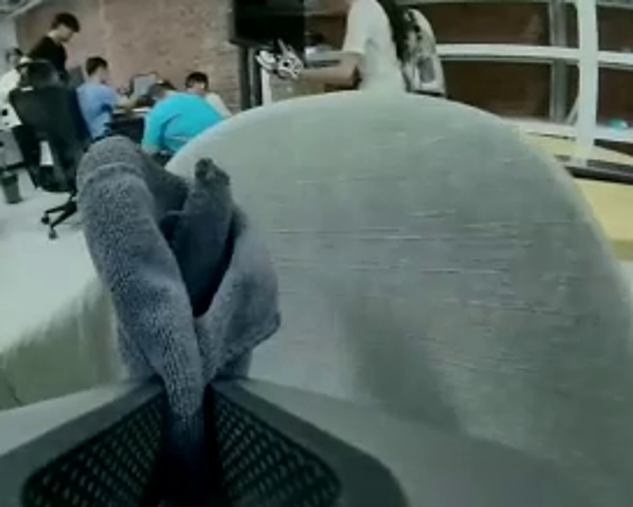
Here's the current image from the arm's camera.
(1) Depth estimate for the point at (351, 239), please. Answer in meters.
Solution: 0.213 m.
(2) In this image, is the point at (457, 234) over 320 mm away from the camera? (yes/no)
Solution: No.
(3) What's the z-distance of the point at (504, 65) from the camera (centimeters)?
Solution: 220.3 cm.
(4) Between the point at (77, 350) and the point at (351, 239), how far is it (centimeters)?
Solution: 22.5 cm.
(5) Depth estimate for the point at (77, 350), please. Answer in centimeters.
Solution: 23.2 cm.
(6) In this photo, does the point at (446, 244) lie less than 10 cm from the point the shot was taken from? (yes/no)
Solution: No.
